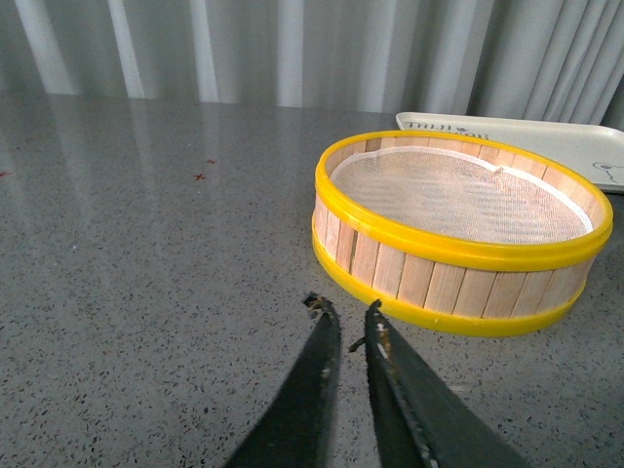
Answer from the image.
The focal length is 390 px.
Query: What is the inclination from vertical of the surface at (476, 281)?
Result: 1°
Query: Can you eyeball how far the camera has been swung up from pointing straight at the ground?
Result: 59°
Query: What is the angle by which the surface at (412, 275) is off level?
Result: 90°
